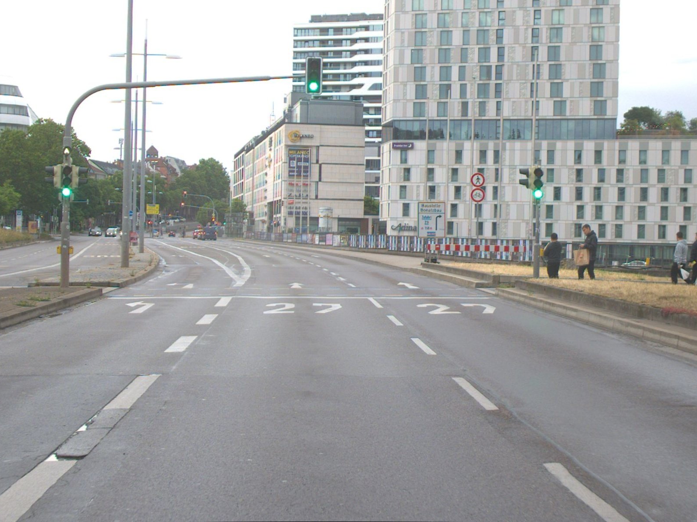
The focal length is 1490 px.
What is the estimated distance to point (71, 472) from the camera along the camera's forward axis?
985 cm

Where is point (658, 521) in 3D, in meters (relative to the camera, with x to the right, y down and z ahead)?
(1.70, 1.42, 8.23)

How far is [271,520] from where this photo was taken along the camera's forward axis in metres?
8.24

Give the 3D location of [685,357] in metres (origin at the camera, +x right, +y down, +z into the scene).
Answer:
(4.27, 1.21, 19.01)

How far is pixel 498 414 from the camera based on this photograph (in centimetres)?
1319

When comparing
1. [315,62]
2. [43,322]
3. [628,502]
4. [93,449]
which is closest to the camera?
[628,502]

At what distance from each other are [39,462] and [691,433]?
5.13 m

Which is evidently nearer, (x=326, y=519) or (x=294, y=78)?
(x=326, y=519)

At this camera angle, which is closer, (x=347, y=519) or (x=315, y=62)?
(x=347, y=519)

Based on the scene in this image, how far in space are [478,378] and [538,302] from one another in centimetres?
1668

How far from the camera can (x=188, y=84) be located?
38.9 m

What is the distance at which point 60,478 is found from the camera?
9594mm

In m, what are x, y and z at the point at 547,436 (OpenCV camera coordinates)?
(1.55, 1.36, 11.67)

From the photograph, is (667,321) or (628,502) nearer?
(628,502)

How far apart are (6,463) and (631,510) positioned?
14.1ft

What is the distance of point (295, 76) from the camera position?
39.1m

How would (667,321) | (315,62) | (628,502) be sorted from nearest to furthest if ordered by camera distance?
(628,502), (667,321), (315,62)

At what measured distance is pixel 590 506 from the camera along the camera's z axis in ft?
28.7

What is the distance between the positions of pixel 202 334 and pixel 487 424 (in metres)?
10.8

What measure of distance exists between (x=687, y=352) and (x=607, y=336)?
3.39 meters

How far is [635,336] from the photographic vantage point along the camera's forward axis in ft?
75.0

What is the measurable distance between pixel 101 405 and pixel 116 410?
0.67m

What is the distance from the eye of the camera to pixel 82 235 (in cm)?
3893
